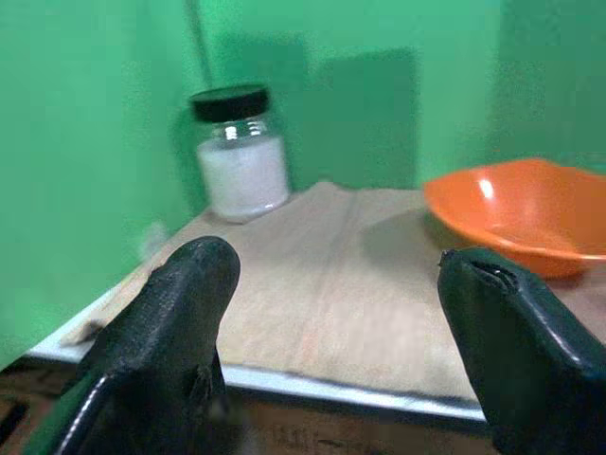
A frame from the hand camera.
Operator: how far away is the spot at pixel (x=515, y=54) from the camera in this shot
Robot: Approximately 16.9 inches.
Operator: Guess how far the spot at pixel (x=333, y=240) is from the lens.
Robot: 17.1 inches from the camera.
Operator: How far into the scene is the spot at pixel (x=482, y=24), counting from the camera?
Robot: That's 16.6 inches.
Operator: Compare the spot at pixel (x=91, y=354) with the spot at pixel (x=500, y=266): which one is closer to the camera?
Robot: The spot at pixel (x=91, y=354) is the nearer one.
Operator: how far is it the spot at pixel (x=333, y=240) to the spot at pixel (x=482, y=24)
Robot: I'd say 11.4 inches.
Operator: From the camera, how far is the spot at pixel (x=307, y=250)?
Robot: Estimated at 16.5 inches.
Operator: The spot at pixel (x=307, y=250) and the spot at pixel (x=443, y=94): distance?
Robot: approx 10.0 inches
